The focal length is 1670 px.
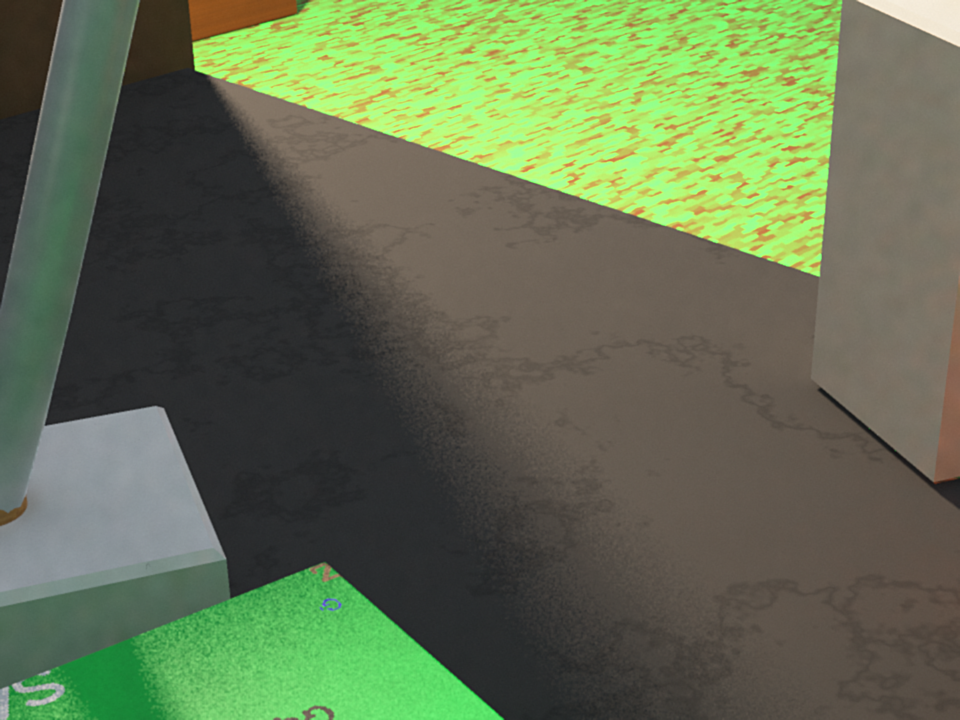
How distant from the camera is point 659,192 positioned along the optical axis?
7.271 feet

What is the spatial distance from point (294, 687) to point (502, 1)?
2.906 m

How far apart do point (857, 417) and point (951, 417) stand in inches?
1.50

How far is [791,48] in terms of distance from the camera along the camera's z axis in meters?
2.789

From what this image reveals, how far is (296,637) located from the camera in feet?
0.933

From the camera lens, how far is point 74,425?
0.377 m

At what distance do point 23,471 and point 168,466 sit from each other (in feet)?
0.115

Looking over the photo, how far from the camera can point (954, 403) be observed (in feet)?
1.276

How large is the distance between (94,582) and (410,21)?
273.2 centimetres

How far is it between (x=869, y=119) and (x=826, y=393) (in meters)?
0.080

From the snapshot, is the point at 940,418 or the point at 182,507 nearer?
the point at 182,507

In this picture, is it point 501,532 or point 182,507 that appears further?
point 501,532

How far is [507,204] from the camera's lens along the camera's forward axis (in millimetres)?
566

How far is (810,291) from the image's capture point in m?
0.499

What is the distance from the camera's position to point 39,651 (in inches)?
12.82

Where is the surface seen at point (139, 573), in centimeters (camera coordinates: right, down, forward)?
(-6.7, 4.2, 32.7)

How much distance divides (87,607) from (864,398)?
20.2 centimetres

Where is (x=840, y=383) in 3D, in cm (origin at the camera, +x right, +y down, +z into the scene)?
(9.3, 0.6, 43.1)

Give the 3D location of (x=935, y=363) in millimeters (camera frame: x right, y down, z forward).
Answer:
(106, 1, 388)

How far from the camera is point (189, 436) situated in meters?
0.428

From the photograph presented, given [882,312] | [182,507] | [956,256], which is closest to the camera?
[182,507]

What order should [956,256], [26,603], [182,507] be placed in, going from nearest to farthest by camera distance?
[26,603] < [182,507] < [956,256]

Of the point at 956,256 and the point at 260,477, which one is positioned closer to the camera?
the point at 956,256
